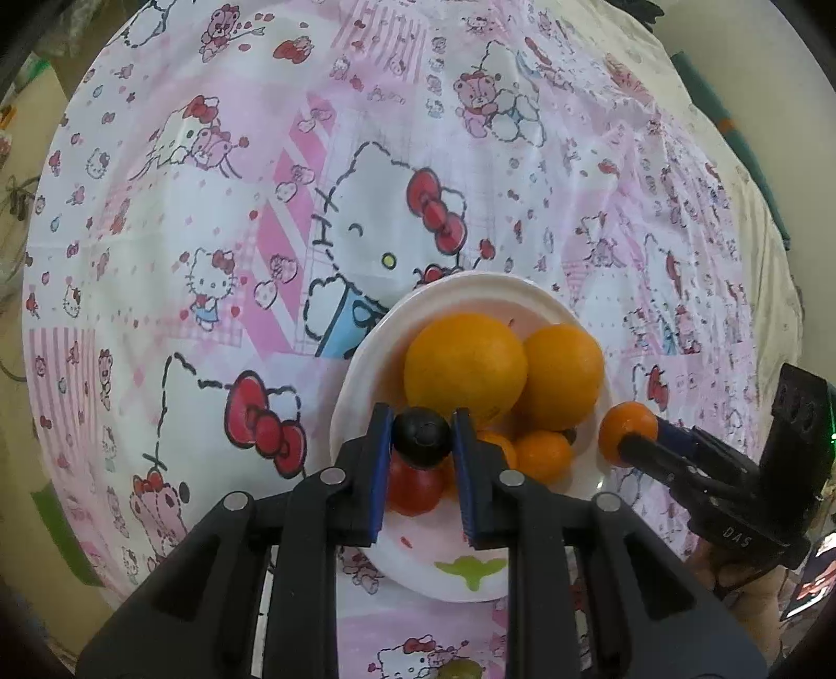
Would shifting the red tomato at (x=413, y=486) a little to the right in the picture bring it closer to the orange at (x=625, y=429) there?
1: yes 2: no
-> 1
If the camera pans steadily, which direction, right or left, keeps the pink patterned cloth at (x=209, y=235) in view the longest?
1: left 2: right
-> 1
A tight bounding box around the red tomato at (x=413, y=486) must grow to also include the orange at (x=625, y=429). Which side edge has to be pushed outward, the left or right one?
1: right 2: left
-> 1
